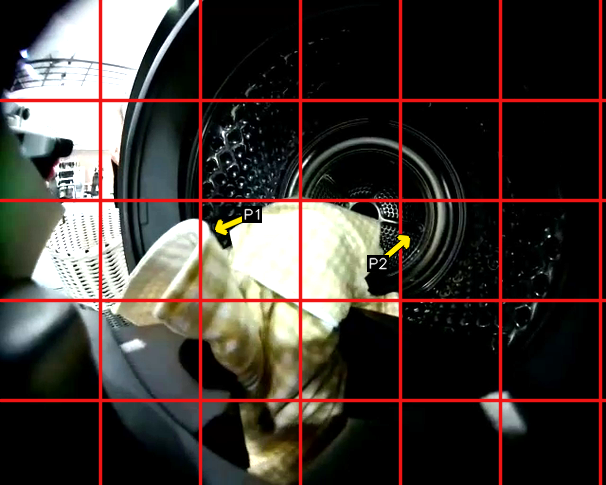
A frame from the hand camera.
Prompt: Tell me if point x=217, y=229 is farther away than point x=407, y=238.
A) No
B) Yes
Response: A)

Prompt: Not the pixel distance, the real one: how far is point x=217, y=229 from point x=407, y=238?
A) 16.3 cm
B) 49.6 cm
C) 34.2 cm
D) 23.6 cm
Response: B)

